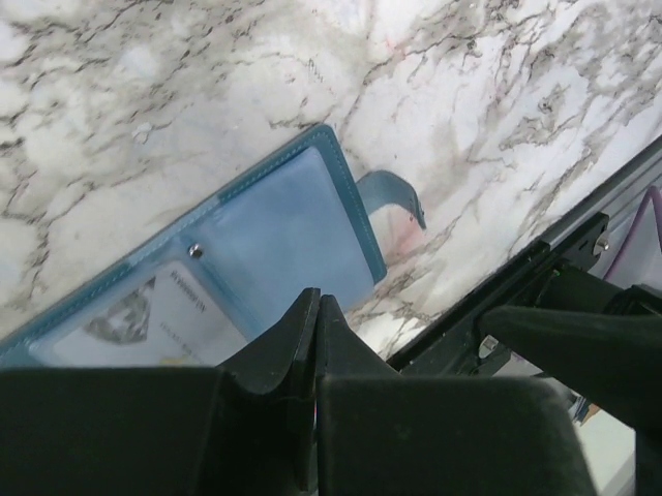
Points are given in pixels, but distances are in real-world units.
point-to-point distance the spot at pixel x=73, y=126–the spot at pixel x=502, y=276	33 cm.
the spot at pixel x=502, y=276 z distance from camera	35 cm.
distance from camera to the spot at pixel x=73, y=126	13 cm.
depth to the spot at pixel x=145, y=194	15 cm.
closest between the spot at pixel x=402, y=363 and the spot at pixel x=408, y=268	The spot at pixel x=408, y=268.
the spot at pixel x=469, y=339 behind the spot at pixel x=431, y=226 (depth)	11 cm.
